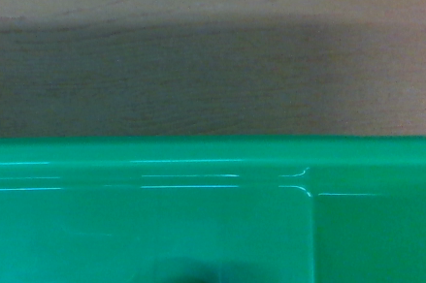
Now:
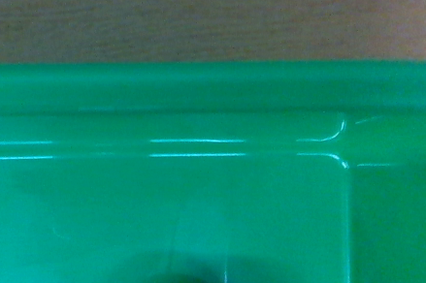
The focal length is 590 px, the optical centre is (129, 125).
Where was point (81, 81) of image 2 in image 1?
[140, 150]
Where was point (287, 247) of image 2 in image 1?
[268, 254]
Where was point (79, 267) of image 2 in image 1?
[115, 268]
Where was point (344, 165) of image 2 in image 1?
[309, 194]
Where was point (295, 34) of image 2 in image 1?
[273, 98]
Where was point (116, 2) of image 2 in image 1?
[143, 75]
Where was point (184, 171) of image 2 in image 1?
[193, 198]
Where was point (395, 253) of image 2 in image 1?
[343, 258]
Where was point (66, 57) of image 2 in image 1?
[106, 114]
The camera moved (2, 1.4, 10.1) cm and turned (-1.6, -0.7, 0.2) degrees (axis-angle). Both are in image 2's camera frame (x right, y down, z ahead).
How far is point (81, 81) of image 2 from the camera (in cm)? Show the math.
In image 1: (140, 150)
Lens distortion: small
Corrected for the turn = (140, 150) rotated by (1.6, 0.7, -0.2) degrees = (147, 133)
Disparity in x = 147 - 81 = 66 px
Pixels from centre = 147 - 129 = 18 px
Depth = (focal length * move right - pixels from centre * move ahead) / disparity = (590 * 2 - 18 * 10.1) / 66 = (1180 - 181.8) / 66 = 998.2 / 66 = 15.1 cm
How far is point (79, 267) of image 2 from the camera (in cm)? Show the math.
In image 1: (115, 268)
Lens distortion: small
Corrected for the turn = (115, 268) rotated by (1.6, 0.7, -0.2) degrees = (123, 251)
Disparity in x = 123 - 79 = 44 px
Pixels from centre = 123 - 129 = -6 px
Depth = (focal length * move right - pixels from centre * move ahead) / disparity = (590 * 2 - (-6) * 10.1) / 44 = (1180 - (-60.6)) / 44 = 1240.6 / 44 = 28.2 cm
